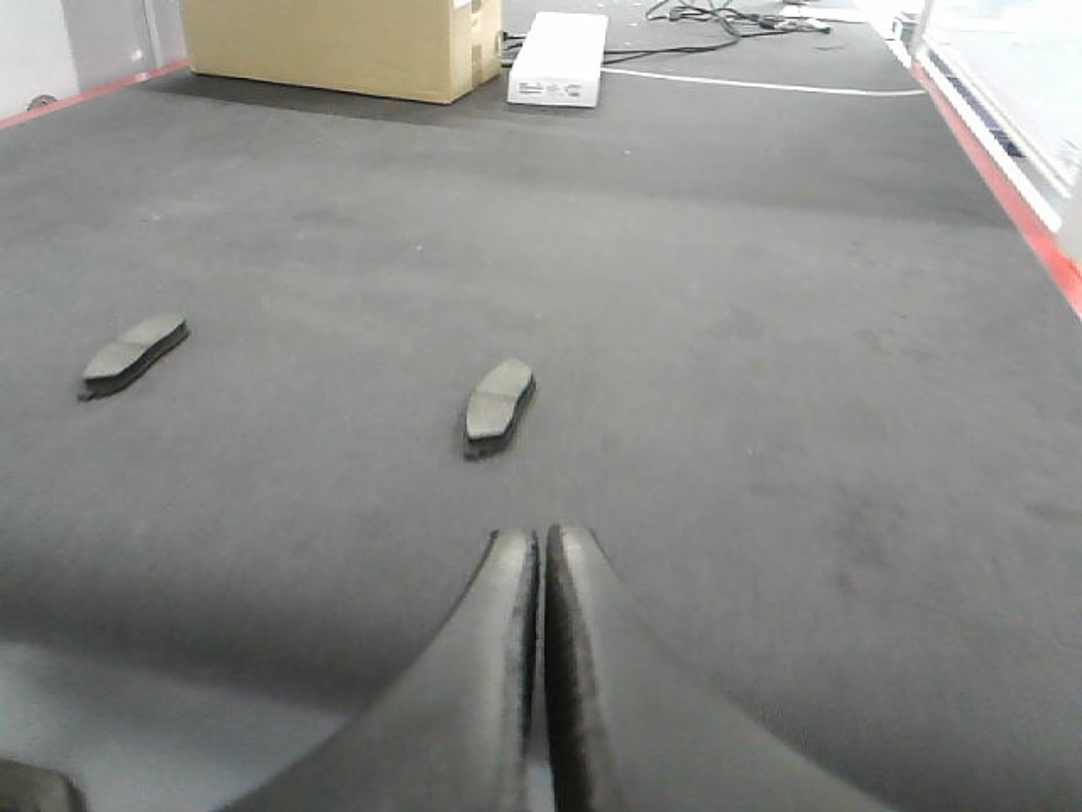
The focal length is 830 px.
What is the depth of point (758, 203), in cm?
98.7
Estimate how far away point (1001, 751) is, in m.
0.37
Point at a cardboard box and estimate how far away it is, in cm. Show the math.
Position in the image: (403, 49)
Endpoints: (188, 51), (499, 51)
Size in the image = 499 - 188 = 311 px
Physical size ~ 51.2 cm
Distance from the camera = focal length * physical size / size in the image = 830 * 51.2 / 311 = 136.6 cm
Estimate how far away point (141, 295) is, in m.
0.72
